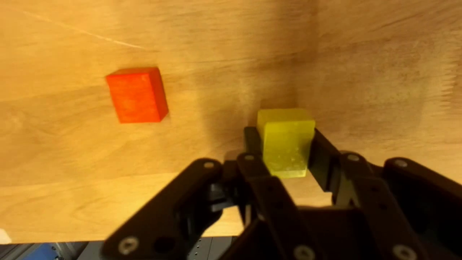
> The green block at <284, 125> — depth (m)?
0.15 meters.
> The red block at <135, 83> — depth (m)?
0.16 meters.
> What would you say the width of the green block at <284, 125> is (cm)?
3 centimeters.
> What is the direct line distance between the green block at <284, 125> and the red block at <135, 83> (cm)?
9 centimeters.
